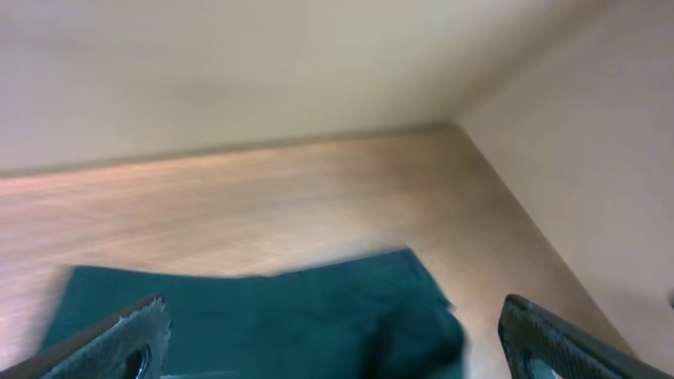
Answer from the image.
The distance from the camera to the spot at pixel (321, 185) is 53.5cm.
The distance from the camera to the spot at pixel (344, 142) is 61.7cm.
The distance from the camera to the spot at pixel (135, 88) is 31.8cm.
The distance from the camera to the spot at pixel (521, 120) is 74.2cm.
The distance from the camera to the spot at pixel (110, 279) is 33.7cm.
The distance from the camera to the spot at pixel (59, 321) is 30.2cm.
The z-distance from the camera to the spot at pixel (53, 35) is 24.4cm.
